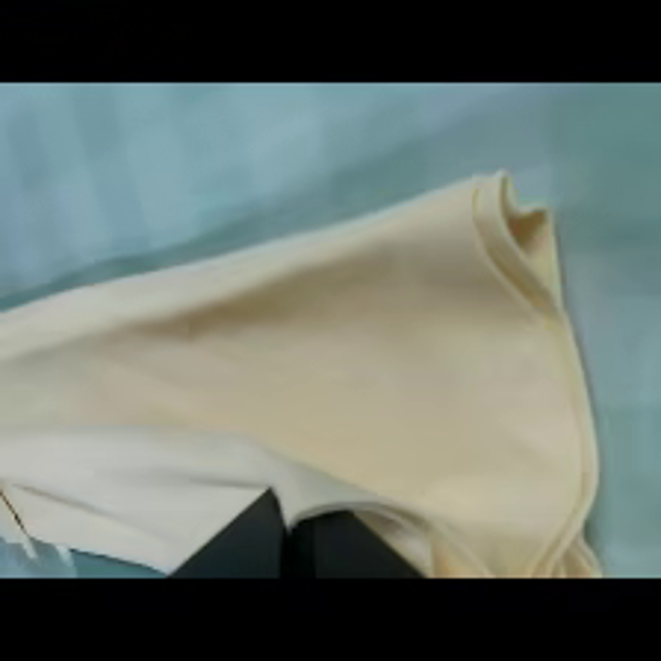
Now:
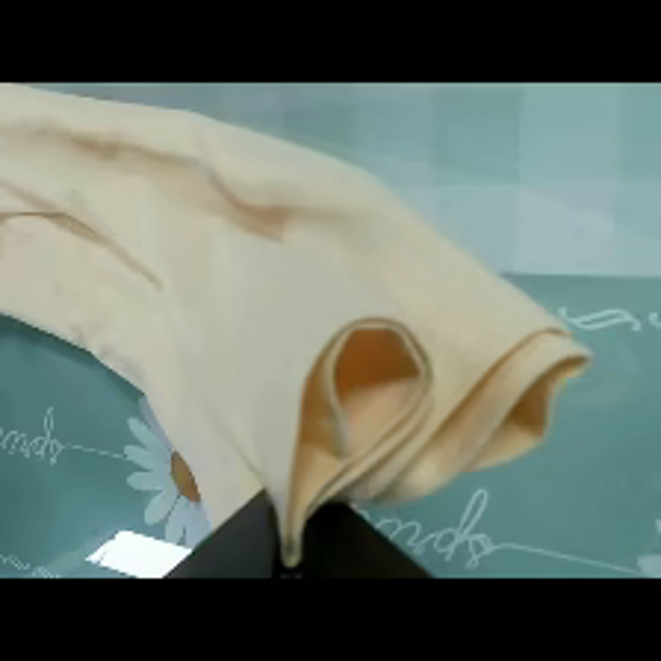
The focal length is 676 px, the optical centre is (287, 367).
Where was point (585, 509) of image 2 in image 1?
out of view
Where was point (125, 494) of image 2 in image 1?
out of view
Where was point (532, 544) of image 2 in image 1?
out of view
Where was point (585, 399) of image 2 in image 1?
out of view
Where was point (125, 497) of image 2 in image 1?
out of view
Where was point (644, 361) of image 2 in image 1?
out of view
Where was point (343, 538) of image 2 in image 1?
on the gripper
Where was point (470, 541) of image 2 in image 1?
out of view
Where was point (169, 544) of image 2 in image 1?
out of view
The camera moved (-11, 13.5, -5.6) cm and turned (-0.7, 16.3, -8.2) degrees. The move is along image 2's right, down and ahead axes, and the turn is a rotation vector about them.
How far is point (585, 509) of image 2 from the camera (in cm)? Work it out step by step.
In image 1: out of view, so can't triangulate
Depth ≈ 31.7 cm
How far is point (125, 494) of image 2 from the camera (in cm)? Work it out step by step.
In image 1: out of view, so can't triangulate
Depth ≈ 47.2 cm
